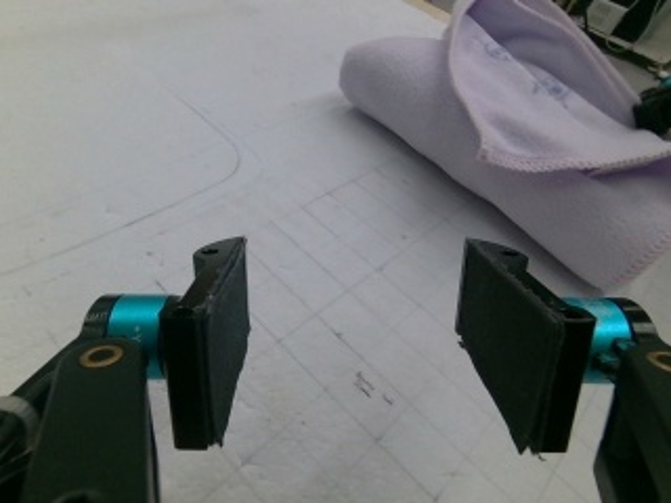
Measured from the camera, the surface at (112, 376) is 0.060 meters away.
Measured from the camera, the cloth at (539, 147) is 0.225 meters away.
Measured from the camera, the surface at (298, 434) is 0.144 meters away.
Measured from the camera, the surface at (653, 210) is 0.208 meters away.
